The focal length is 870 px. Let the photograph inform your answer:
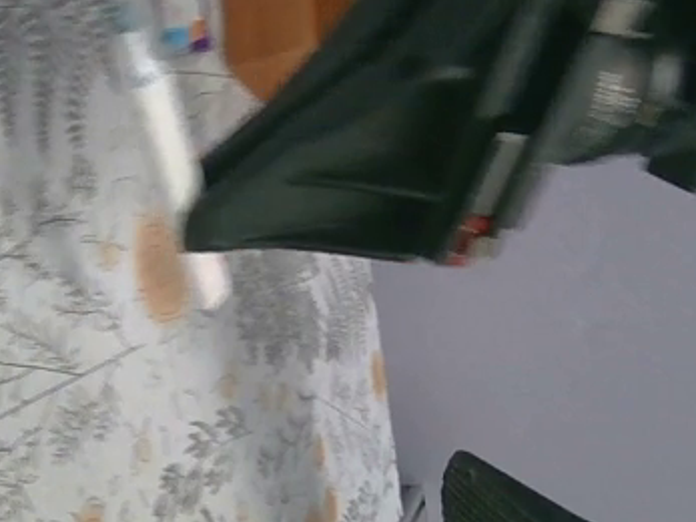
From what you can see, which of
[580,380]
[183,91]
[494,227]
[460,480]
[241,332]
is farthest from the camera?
[580,380]

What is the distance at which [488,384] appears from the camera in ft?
2.577

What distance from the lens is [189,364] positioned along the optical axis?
1.211 ft

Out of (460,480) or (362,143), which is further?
(362,143)

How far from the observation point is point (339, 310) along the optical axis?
0.617 m

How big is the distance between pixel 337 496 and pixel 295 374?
100 mm

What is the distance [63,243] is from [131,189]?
2.32 inches

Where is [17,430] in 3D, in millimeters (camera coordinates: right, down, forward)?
(-100, 51, 246)

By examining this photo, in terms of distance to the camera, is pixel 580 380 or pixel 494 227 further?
pixel 580 380

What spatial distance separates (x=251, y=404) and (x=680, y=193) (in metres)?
0.456

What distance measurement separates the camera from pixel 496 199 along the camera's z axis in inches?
10.79

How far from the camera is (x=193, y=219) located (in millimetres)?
253

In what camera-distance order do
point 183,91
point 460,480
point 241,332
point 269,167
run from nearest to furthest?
point 460,480, point 269,167, point 183,91, point 241,332

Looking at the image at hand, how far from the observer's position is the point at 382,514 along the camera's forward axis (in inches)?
25.97

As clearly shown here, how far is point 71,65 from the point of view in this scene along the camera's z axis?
12.27 inches

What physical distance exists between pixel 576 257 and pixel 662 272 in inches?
2.64

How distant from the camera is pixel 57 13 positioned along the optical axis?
0.307 metres

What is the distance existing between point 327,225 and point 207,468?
0.152 meters

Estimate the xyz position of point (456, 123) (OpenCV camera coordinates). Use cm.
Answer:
(3.0, -3.9, 26.0)

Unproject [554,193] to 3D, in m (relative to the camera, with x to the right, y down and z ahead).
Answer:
(0.168, -0.053, 0.762)

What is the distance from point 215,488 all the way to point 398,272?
437 mm

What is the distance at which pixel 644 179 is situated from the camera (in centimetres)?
74.7

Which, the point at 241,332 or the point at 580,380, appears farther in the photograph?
the point at 580,380
